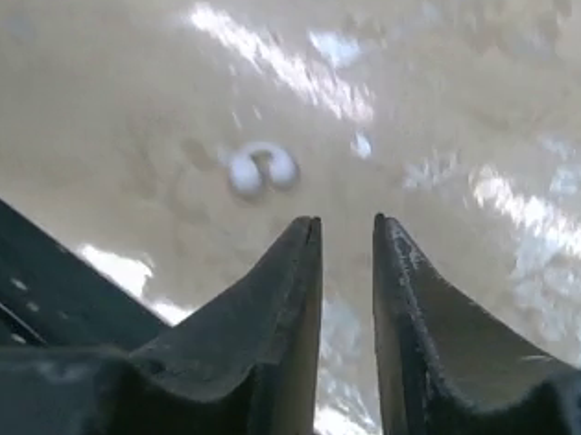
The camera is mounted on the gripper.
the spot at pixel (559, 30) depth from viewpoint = 29.5 centimetres
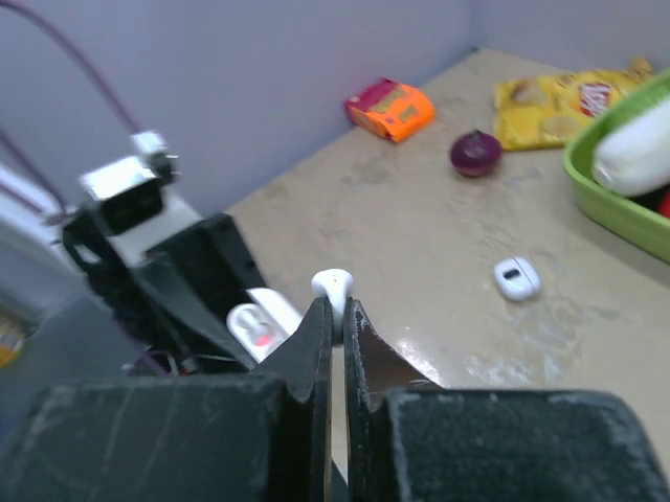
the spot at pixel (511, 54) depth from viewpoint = 82.1 centimetres
